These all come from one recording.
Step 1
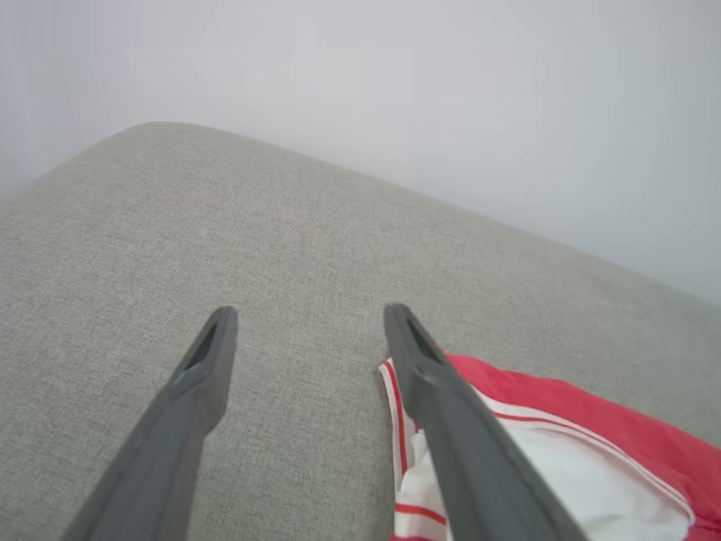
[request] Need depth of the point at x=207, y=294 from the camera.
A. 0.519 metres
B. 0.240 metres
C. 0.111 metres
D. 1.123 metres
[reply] B. 0.240 metres
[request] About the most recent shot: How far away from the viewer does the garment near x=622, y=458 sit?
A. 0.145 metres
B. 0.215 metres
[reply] B. 0.215 metres
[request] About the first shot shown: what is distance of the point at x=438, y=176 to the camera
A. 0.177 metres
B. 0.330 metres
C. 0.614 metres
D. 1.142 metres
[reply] C. 0.614 metres
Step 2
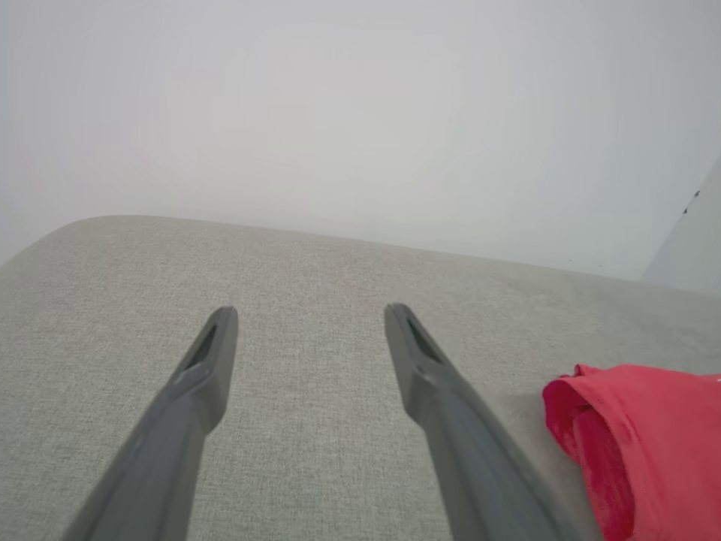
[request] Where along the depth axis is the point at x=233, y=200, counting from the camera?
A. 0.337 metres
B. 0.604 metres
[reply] B. 0.604 metres
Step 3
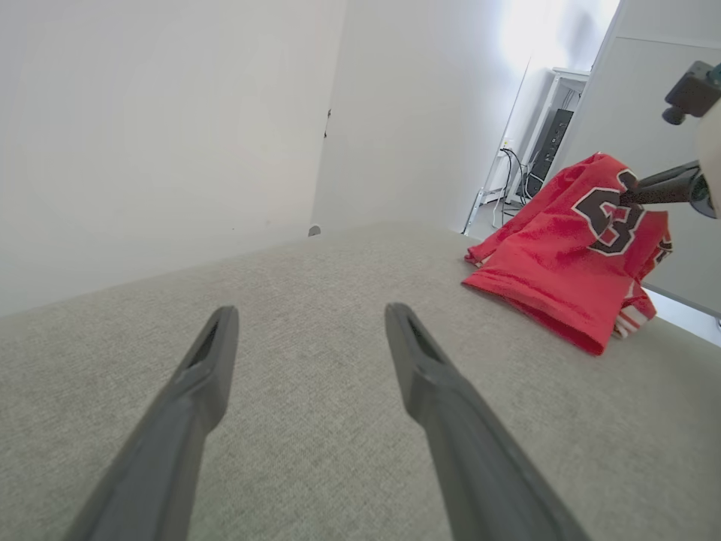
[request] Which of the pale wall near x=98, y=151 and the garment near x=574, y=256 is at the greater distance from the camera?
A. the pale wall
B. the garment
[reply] B. the garment
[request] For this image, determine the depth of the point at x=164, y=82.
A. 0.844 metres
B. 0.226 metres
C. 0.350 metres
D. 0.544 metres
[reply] C. 0.350 metres
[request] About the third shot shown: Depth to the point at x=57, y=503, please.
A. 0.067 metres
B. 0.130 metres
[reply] B. 0.130 metres
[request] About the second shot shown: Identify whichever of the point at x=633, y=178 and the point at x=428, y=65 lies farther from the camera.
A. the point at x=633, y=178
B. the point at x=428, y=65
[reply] A. the point at x=633, y=178
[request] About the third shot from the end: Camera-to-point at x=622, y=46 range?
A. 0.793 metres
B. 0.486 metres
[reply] B. 0.486 metres
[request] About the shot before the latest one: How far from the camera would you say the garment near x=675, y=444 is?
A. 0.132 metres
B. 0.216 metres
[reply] B. 0.216 metres
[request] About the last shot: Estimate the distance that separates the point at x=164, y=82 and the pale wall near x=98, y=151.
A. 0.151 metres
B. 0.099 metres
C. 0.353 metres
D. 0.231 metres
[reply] B. 0.099 metres
